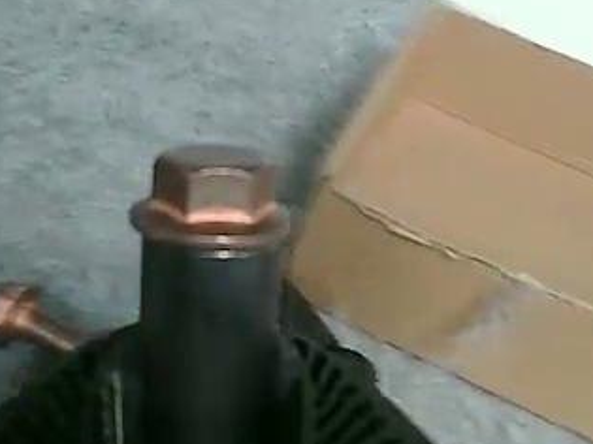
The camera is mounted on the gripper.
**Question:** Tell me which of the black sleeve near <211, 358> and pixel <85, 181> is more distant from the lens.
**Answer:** I'd go with pixel <85, 181>.

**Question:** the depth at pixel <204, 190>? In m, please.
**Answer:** 0.105 m or so.

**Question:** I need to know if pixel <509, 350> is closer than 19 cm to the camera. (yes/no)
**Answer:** no

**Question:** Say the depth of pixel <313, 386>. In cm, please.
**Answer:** Maybe 11.2 cm.

